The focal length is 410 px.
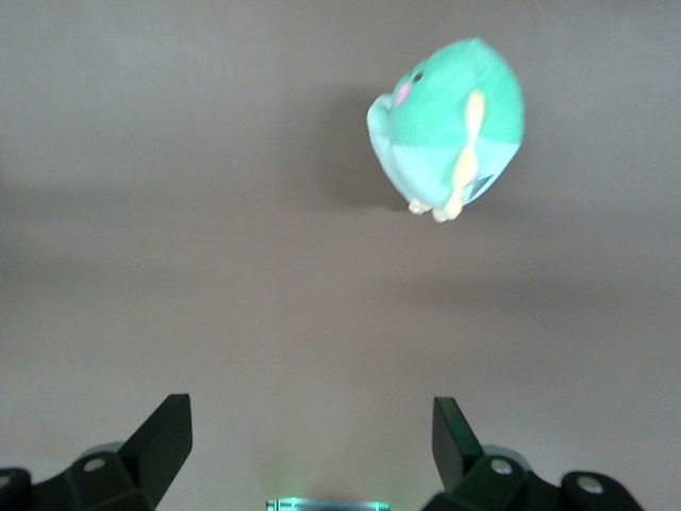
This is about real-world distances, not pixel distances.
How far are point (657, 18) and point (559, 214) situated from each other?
216mm

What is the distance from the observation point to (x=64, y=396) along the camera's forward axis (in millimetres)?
577

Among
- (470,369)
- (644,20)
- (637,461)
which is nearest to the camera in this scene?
(644,20)

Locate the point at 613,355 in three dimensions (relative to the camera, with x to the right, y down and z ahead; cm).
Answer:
(35.9, 13.0, 54.1)

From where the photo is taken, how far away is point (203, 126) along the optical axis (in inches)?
18.20

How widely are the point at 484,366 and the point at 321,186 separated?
0.321 meters

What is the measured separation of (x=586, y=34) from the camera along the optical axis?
16.84 inches

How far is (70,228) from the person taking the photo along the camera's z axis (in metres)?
0.501

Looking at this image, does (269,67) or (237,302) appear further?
(237,302)

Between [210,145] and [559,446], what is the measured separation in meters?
0.625

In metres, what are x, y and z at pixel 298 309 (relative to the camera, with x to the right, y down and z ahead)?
(-0.057, 0.067, 0.530)

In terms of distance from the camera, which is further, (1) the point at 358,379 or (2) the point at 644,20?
(1) the point at 358,379

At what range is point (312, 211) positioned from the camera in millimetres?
490

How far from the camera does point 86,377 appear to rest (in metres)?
0.567

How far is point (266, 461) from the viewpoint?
60.7cm

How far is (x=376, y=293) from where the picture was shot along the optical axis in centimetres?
52.1

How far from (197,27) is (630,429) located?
0.757 m

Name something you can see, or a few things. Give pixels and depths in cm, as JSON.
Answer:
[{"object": "green dinosaur plush", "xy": [453, 129], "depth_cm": 30.1}]
